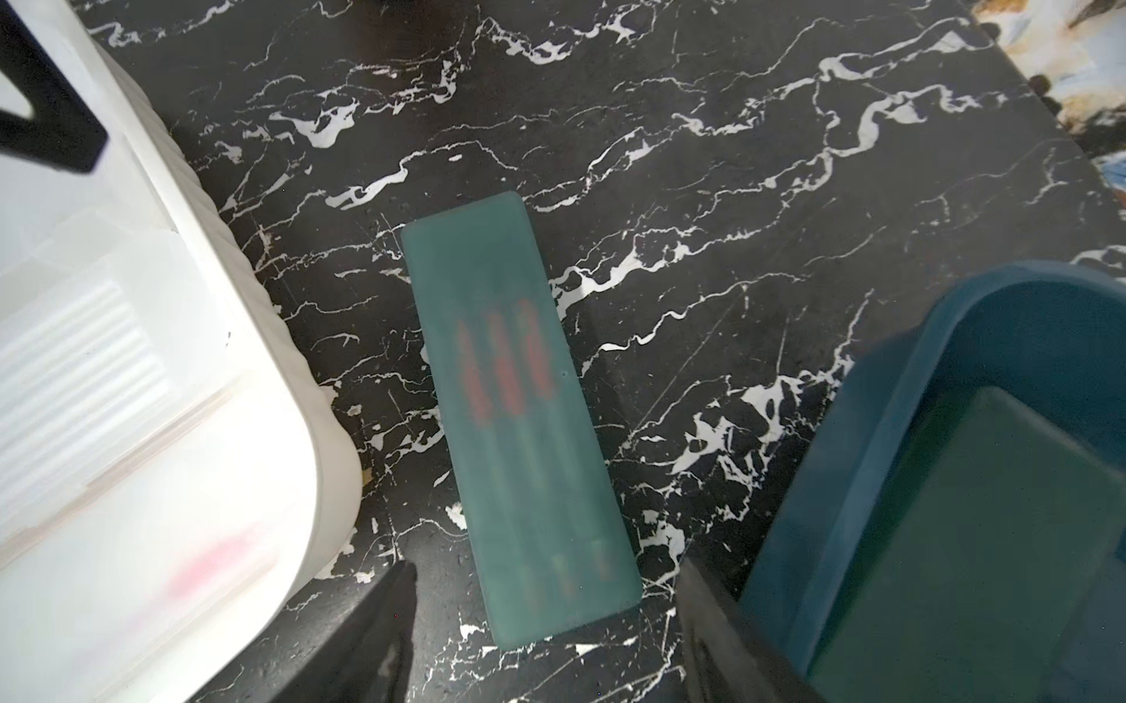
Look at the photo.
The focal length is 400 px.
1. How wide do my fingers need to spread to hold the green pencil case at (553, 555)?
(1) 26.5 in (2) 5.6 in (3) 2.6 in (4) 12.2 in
(3)
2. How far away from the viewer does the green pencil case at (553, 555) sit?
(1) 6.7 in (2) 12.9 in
(1)
